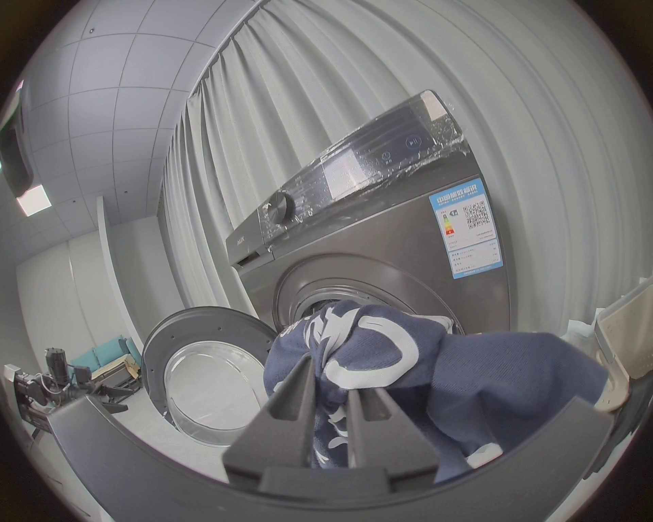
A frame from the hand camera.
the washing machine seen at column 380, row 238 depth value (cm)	24.7
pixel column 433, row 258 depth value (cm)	21.6
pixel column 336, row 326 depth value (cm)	8.2
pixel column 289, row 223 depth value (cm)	32.0
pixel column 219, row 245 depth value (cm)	133.6
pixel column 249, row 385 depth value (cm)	38.1
